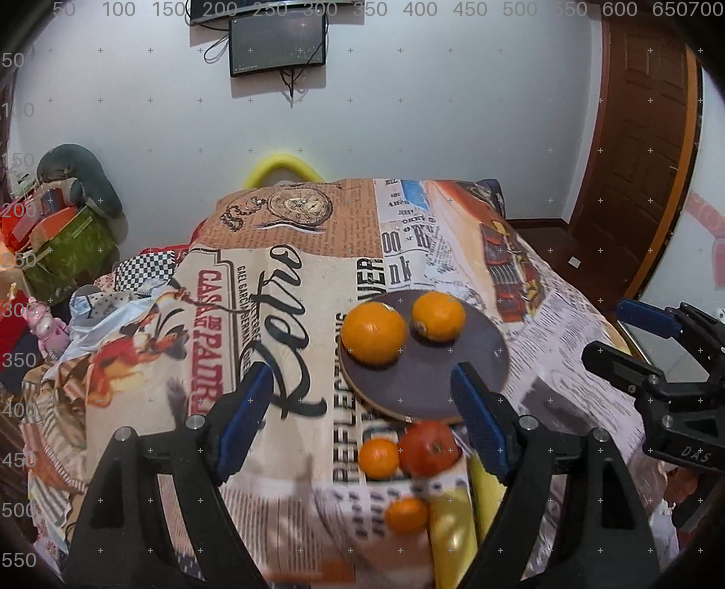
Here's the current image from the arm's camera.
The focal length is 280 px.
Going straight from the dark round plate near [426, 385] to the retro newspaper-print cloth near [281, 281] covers 9.1 in.
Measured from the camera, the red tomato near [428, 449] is 7.3 in away.
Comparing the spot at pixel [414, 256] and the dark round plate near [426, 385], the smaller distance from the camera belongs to the dark round plate near [426, 385].
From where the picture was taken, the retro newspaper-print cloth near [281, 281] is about 14.6 in away.
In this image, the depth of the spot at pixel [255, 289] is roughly 14.5 in.
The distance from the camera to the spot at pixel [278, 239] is 17.1 in.
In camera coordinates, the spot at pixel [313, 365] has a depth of 11.5 in.
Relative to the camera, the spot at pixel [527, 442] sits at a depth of 2.5 in.
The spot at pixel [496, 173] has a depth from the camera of 57.2 in.
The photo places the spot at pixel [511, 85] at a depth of 42.3 in.
